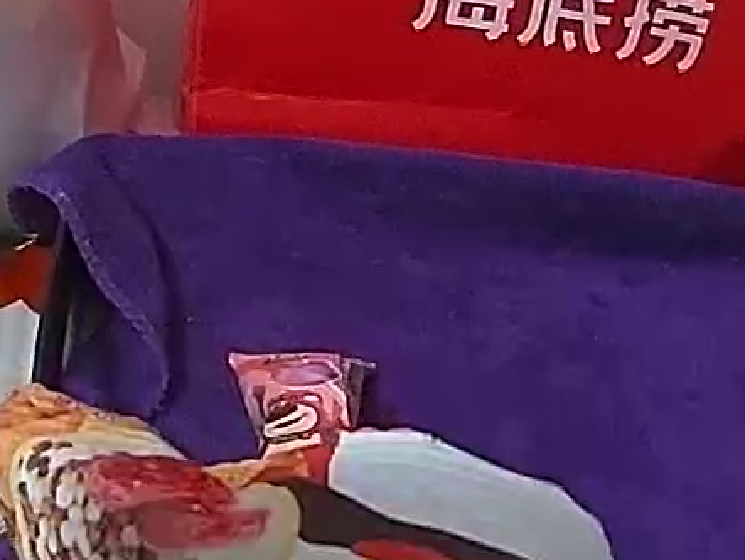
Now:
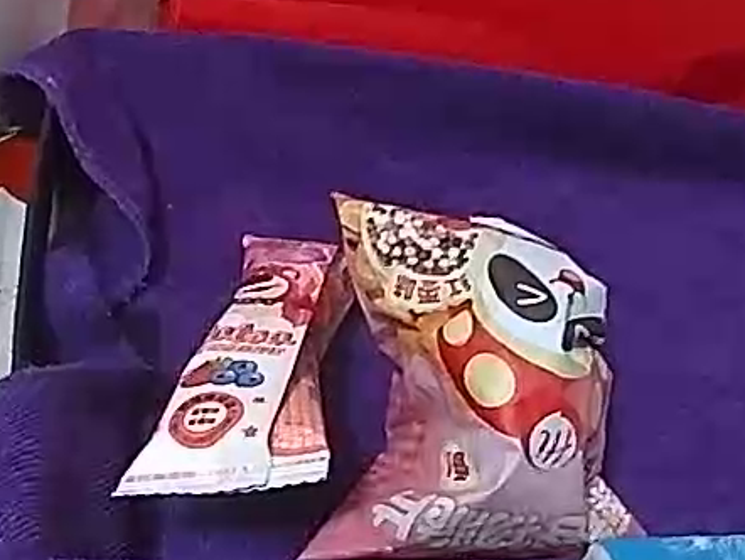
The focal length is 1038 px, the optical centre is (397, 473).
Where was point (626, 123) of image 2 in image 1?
[658, 212]
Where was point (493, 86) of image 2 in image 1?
[519, 180]
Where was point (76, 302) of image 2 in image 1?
hidden
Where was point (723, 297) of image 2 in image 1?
out of view
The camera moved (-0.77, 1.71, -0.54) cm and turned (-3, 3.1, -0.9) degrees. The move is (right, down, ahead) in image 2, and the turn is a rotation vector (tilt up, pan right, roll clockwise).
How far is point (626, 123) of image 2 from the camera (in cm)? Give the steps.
In image 1: (658, 212)
Lens distortion: too large to triangulate
Depth by eye ≈ 34.2 cm
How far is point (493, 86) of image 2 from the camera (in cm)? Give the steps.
In image 1: (519, 180)
Lens distortion: too large to triangulate
Depth by eye ≈ 32.3 cm
